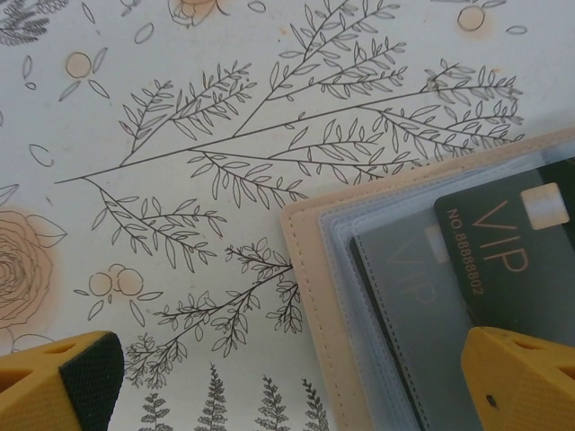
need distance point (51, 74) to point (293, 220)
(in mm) 100 mm
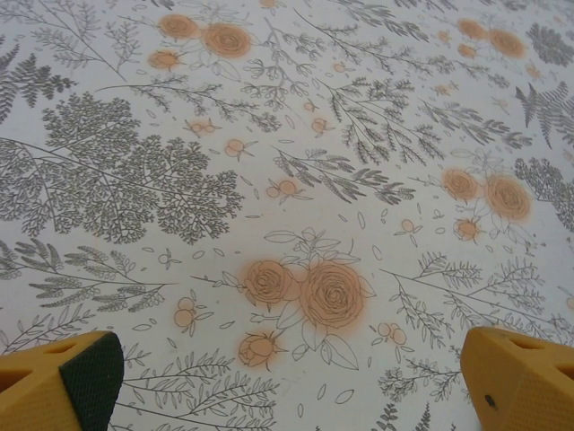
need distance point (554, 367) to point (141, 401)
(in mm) 180 mm
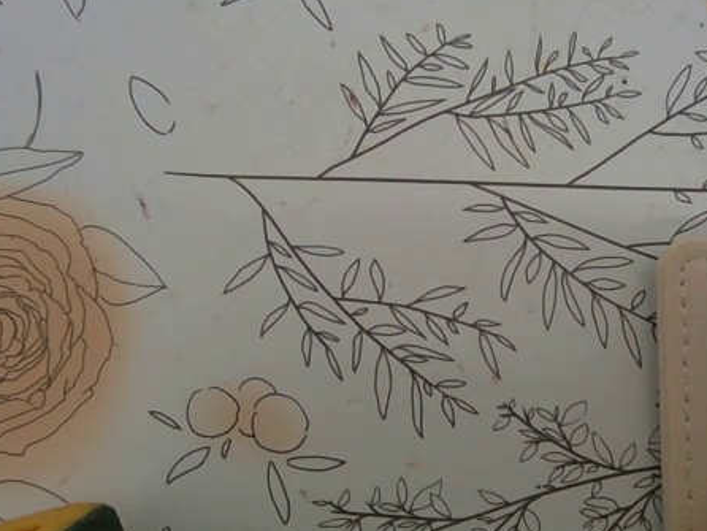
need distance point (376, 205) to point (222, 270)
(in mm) 27 mm
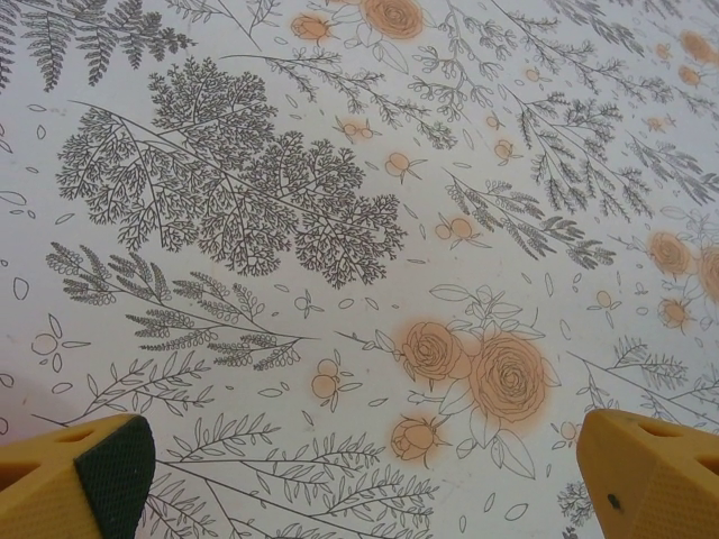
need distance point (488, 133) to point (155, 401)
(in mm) 221 mm
